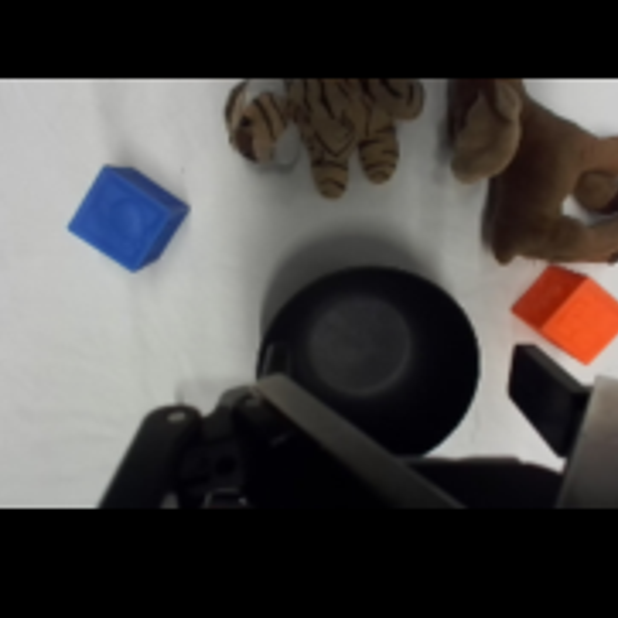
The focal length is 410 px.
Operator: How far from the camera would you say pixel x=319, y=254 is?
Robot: About 363 mm
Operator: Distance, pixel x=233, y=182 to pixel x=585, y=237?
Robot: About 283 mm
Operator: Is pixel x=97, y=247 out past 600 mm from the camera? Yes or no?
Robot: No
